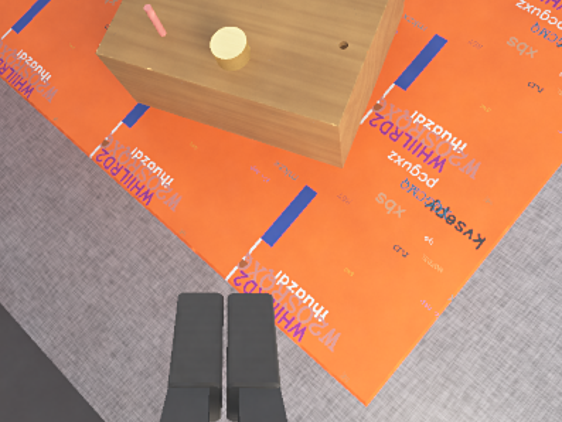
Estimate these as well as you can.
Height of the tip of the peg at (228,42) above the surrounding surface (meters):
0.015 m
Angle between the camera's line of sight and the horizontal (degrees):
73°
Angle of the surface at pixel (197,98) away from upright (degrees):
0°
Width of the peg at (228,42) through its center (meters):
0.023 m
